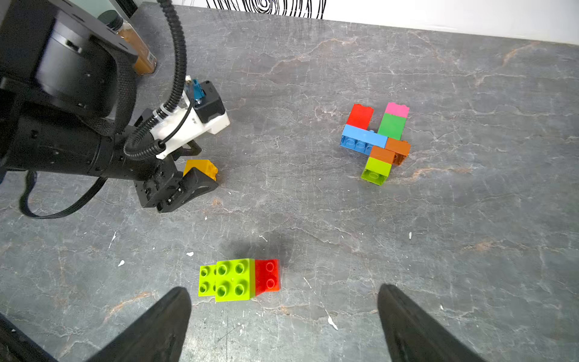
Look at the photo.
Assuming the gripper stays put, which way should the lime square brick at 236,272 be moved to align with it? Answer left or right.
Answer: right
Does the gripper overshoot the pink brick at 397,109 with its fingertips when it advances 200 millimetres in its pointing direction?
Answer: nope
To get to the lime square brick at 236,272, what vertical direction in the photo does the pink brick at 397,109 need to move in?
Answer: down
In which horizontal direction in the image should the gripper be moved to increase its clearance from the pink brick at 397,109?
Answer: left
